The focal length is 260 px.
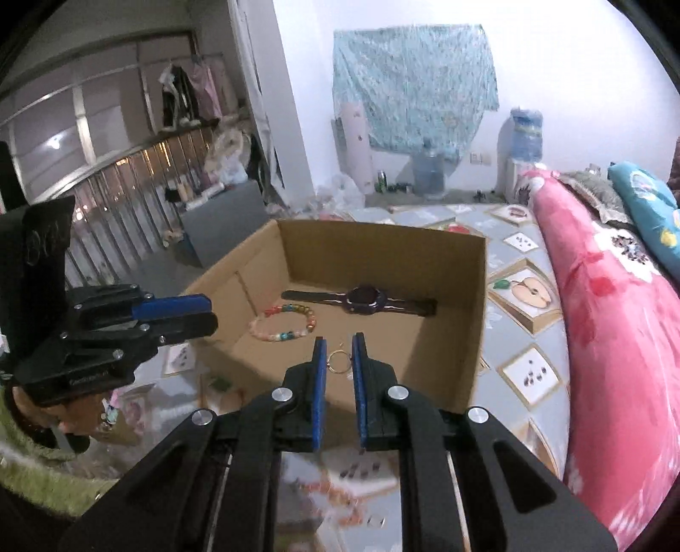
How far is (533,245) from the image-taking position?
0.39 m

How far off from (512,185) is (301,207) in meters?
1.64

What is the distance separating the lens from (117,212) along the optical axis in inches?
66.85

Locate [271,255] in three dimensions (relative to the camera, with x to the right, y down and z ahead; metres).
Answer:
(-0.101, -0.039, 0.390)

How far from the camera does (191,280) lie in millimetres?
1502

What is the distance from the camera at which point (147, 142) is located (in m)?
1.75

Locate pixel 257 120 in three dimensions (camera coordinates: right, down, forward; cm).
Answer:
(-60.6, -121.4, 164.8)

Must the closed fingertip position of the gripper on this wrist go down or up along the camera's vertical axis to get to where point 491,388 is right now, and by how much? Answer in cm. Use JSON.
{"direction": "down", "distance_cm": 7.7}

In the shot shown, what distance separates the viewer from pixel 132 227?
6.134ft

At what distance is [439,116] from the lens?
1620mm

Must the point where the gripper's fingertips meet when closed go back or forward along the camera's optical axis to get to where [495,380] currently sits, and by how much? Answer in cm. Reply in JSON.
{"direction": "forward", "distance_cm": 10.0}

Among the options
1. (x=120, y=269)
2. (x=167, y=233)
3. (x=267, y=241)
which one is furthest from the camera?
(x=167, y=233)

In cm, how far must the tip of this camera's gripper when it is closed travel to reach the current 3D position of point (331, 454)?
15.2

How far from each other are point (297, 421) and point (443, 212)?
0.60 meters

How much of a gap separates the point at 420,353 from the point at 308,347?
137 millimetres

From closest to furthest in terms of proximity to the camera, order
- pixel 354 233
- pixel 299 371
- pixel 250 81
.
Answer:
pixel 299 371
pixel 354 233
pixel 250 81

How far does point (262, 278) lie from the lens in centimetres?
37.9

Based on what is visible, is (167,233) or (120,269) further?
(167,233)

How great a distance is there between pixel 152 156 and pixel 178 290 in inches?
60.83

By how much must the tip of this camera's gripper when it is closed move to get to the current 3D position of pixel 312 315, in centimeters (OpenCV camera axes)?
(-3.6, 1.2, 23.4)

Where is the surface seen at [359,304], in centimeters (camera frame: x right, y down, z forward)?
(3.0, 3.2, 35.0)

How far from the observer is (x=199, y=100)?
5.652 feet

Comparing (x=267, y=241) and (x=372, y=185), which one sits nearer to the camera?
(x=267, y=241)

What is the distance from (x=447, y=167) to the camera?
73.17 inches

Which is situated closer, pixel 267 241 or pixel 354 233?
pixel 354 233

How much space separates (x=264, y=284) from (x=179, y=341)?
10.00 inches

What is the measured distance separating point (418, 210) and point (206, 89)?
236.8 cm
